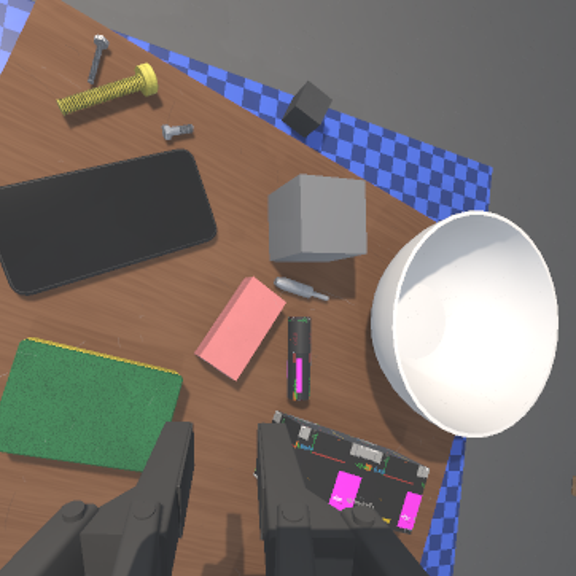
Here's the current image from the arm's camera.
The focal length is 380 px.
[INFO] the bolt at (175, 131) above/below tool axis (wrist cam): up 120 mm
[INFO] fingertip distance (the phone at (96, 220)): 192 mm
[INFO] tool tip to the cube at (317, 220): 184 mm
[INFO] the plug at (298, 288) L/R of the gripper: right
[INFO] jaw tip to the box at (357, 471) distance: 203 mm
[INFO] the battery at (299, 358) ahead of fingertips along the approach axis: 171 mm
